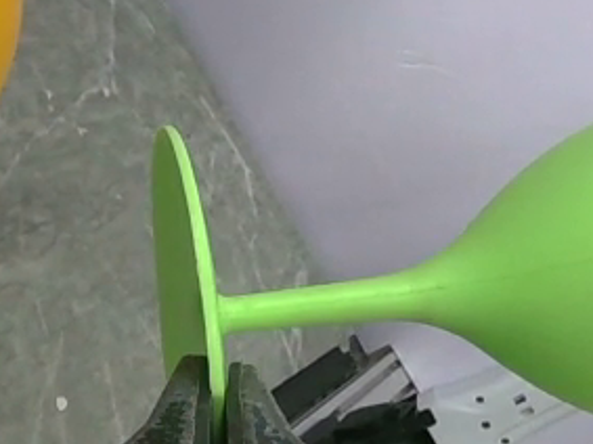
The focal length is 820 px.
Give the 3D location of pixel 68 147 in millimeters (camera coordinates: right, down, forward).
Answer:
(-192, -62, 680)

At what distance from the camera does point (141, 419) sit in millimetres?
589

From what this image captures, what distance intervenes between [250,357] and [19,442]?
0.894 feet

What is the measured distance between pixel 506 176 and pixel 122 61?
0.405 meters

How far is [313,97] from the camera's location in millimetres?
941

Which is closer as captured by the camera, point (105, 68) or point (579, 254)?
point (579, 254)

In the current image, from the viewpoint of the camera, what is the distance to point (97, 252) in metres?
0.645

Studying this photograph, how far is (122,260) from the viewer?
663mm

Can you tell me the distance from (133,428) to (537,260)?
0.470 metres

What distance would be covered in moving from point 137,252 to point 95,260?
5.2 centimetres

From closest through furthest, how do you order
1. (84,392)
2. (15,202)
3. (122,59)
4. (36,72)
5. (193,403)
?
1. (193,403)
2. (84,392)
3. (15,202)
4. (36,72)
5. (122,59)

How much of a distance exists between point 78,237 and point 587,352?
1.724 feet

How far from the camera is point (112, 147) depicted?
73.1 centimetres

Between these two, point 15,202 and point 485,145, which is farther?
point 485,145

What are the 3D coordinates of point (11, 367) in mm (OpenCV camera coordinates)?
(-188, 96, 521)

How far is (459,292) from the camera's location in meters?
0.166

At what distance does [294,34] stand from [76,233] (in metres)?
0.410

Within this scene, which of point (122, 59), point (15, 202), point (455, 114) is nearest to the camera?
point (15, 202)

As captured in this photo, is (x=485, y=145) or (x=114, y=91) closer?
(x=114, y=91)

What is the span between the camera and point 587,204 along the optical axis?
162 mm

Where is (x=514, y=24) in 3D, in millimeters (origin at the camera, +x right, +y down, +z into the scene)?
(212, -193, 834)

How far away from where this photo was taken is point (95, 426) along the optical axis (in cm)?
55.3

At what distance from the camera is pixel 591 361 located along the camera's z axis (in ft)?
0.537
